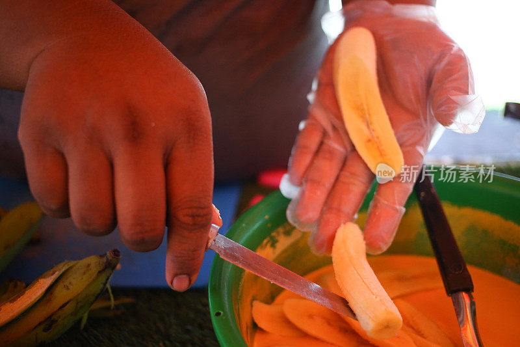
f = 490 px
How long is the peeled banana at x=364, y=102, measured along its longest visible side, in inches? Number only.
4.4
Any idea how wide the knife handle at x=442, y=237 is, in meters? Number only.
0.016
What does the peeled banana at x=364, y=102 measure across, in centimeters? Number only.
3.1
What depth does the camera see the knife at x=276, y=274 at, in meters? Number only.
0.292
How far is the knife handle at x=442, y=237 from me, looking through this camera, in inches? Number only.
13.4
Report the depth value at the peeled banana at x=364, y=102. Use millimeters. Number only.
369
